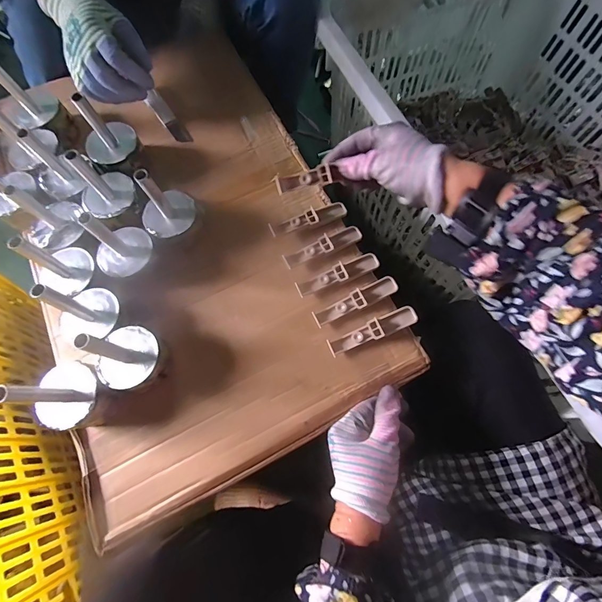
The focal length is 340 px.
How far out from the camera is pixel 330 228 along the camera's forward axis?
41.5cm

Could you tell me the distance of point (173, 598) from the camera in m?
0.31

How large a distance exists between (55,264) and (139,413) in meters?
0.18

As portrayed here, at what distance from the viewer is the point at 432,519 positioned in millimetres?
407

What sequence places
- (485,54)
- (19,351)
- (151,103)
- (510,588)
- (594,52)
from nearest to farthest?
(510,588)
(151,103)
(19,351)
(594,52)
(485,54)

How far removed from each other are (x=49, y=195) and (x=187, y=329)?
0.23 metres

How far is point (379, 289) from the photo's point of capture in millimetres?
382

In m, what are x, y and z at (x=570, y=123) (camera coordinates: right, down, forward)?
(0.614, -0.403, 0.766)

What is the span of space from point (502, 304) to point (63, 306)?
42.4cm

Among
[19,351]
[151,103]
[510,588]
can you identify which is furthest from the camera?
[19,351]

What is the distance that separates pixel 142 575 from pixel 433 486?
316 millimetres

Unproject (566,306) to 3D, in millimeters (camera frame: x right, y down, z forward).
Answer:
(222, 4, 279)

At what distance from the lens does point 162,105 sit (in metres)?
0.49

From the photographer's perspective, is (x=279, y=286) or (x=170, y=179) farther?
(x=170, y=179)

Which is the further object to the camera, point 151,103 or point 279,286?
point 151,103

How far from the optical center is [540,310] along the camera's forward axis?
12.23 inches

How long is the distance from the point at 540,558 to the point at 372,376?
0.728ft

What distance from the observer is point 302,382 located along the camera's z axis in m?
0.36

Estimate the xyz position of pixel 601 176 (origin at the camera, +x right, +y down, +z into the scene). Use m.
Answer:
(0.584, -0.242, 0.651)

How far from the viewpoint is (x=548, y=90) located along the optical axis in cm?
77.3

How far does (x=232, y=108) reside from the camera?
0.49m

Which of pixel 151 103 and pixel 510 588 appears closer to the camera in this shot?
pixel 510 588

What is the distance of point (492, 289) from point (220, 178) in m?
0.35
